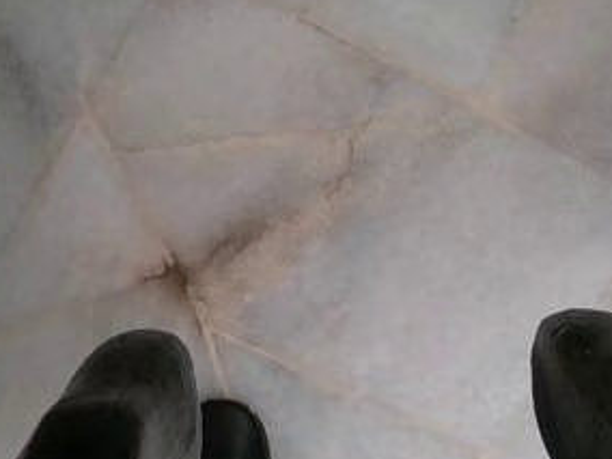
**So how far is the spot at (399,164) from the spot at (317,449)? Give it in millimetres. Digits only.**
222

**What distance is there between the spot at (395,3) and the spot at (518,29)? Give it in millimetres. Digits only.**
97

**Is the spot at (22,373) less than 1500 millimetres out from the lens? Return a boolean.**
True

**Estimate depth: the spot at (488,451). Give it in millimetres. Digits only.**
643

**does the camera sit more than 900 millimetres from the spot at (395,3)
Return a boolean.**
False

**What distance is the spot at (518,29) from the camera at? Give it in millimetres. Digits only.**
686

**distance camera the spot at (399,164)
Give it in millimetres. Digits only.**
668

